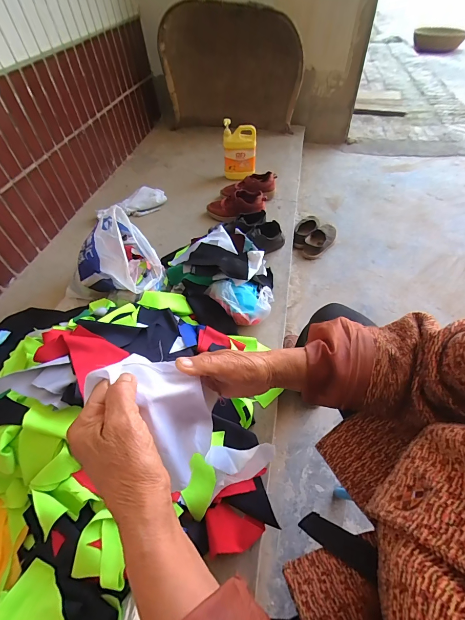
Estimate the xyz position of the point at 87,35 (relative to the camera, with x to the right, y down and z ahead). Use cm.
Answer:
(-55.6, -105.4, 112.2)

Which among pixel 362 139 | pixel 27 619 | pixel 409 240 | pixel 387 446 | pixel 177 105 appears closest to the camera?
pixel 387 446

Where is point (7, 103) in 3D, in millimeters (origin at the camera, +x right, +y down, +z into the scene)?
(-674, -619, 876)

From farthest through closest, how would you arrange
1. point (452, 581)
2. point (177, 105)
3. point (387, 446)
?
point (177, 105), point (387, 446), point (452, 581)

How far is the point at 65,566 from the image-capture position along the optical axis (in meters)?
0.508

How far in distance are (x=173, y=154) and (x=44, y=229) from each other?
749 millimetres

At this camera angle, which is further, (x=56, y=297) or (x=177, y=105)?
(x=177, y=105)

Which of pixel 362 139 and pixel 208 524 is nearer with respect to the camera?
pixel 208 524

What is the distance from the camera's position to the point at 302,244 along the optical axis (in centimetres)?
118.8

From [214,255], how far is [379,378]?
0.678m

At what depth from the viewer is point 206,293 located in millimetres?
864

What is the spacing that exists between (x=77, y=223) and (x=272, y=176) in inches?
32.30

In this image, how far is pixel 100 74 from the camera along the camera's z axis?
1.221m

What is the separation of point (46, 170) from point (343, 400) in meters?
1.211

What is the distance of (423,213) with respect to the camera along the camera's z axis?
1.331 metres

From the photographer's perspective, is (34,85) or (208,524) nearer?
(208,524)

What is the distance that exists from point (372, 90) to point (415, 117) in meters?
0.515

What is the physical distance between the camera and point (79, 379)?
544 mm

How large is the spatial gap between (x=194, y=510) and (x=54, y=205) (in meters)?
1.119

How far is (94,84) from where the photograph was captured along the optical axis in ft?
3.932

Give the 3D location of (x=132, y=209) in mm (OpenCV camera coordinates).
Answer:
(-410, -412, 1202)

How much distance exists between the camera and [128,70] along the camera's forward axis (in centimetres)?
139.2

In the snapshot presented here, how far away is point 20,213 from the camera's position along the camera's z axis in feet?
3.223
